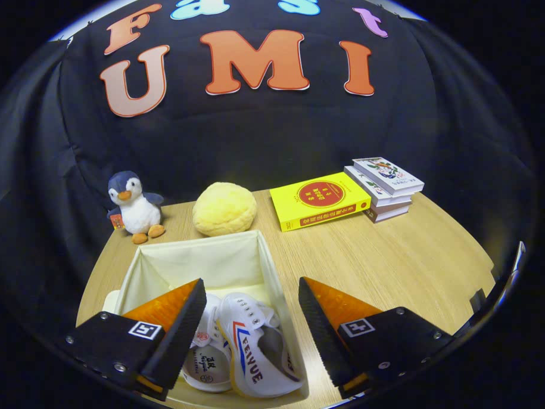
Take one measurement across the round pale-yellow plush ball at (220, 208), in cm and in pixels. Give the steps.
Actual size ≈ 16.2 cm
Opposite edges: (191, 213), (256, 203)
Apparent size = √((256 - 191)² + (213 - 203)²) = 66 px
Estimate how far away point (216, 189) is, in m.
0.480
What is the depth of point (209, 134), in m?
0.645
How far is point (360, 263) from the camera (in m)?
0.363
